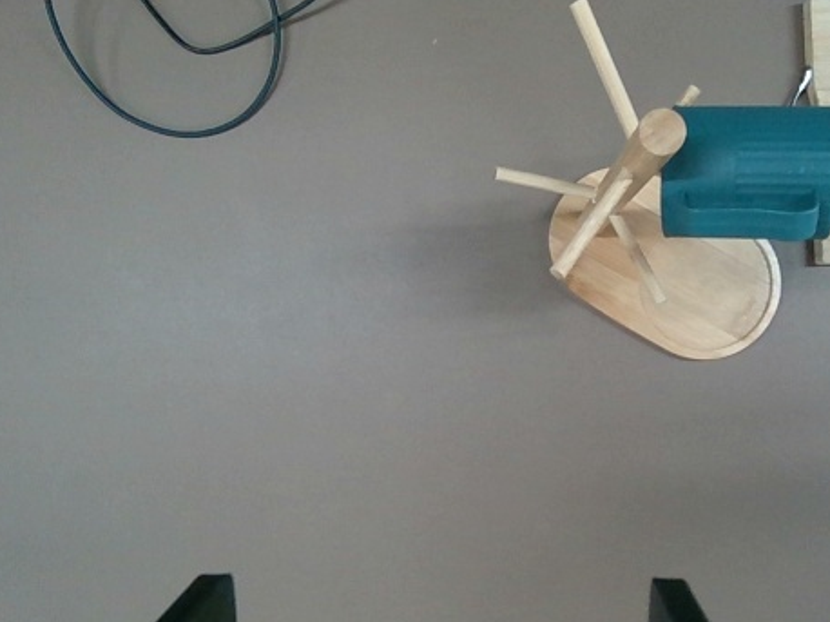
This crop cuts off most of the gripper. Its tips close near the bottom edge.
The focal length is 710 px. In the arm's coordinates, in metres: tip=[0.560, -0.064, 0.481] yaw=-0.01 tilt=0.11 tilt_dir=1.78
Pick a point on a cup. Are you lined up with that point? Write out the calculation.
Cup: at (752, 165)
Going straight down, the gripper lands at: (489, 433)
Gap right in the picture: about 0.151 m
Gap up in the picture: about 0.168 m
Picture right, in the arm's axes = (cos(yaw), sin(yaw)) = (cos(-0.01), sin(-0.01)) = (1.000, -0.010)
Picture up, in the arm's axes = (-sin(yaw), cos(yaw)) = (0.010, 1.000)
Move = gap right * picture right + gap up * picture up = 0.151 * (1.000, -0.010) + 0.168 * (0.010, 1.000) = (0.153, 0.166) m
Target = tip + move = (0.560, -0.064) + (0.153, 0.166) = (0.713, 0.102) m
Distance to move = sqrt(0.153^2 + 0.166^2) = 0.226 m
Lined up (within 0.02 m)? 0.226 >= 0.02, so no
